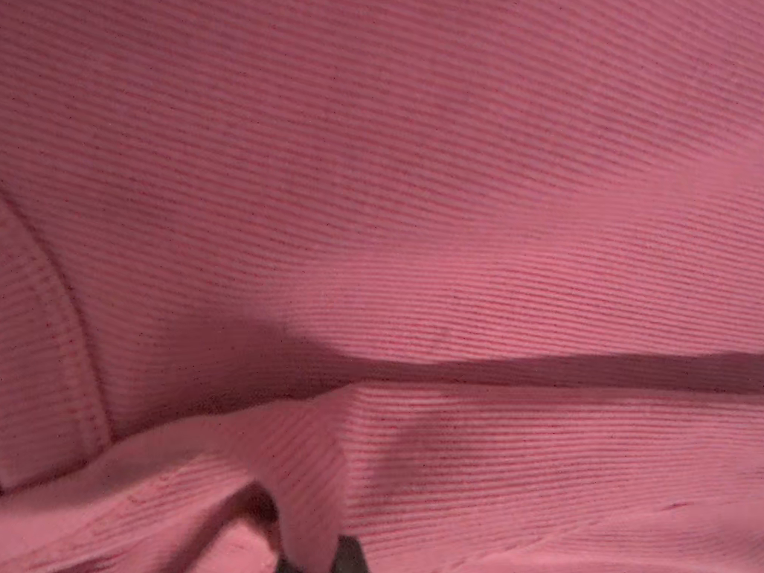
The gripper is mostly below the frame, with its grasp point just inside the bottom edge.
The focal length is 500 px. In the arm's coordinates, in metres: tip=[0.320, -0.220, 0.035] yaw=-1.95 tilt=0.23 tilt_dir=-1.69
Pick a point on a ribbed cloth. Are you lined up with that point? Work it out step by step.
Ribbed cloth: at (493, 206)
Spot straight below the gripper: (304, 483)
Offset right in the picture ≈ 0.038 m
Offset up in the picture ≈ 0.058 m
Picture right, in the arm's axes = (cos(yaw), sin(yaw)) = (cos(-1.95), sin(-1.95)) = (-0.370, -0.929)
Picture up, in the arm's axes = (-sin(yaw), cos(yaw)) = (0.929, -0.370)
Move = offset right * picture right + offset up * picture up = 0.038 * (-0.370, -0.929) + 0.058 * (0.929, -0.370) = (0.040, -0.057) m
Goal = tip + move = (0.320, -0.220) + (0.040, -0.057) = (0.360, -0.277) m
Length of the move = sqrt(0.040^2 + (-0.057)^2) = 0.070 m
Lined up (within 0.02 m)? 0.070 >= 0.02, so no
